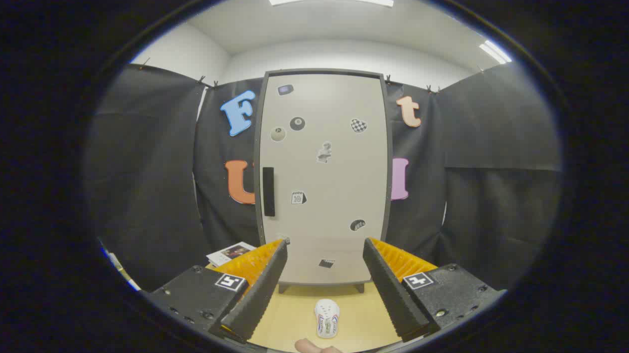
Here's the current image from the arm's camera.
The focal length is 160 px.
Please tell me the depth of pixel x=306, y=153 as seen from the camera.
43.9 cm.
I'm wondering how far pixel x=359, y=68 is from the slim black rectangular handle at x=268, y=191.
154.2 cm.
Is the shoe cabinet at x=325, y=180 less than 80 cm out from the lens?
Yes.
What's the distance to the slim black rectangular handle at x=268, y=191 from the camera position?
43.5 cm.
